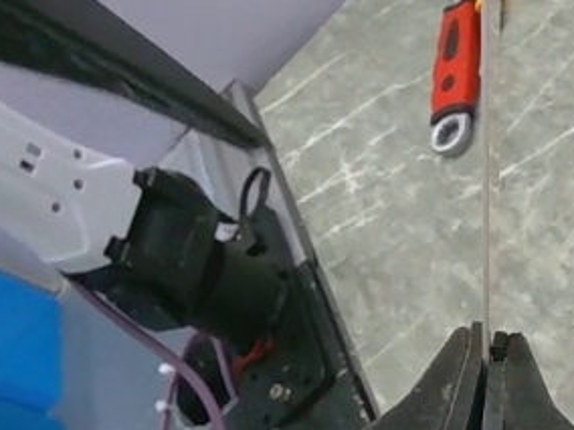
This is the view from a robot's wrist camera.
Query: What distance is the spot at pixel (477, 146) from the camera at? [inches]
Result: about 23.1 inches
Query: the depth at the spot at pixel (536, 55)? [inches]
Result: about 23.0 inches
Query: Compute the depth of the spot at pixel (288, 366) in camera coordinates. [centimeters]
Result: about 61.4 centimeters
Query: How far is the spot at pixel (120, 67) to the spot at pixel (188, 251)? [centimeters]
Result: about 35.9 centimeters
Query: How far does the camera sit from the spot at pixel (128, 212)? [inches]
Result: about 22.4 inches
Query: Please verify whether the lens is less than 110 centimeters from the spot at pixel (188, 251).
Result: yes
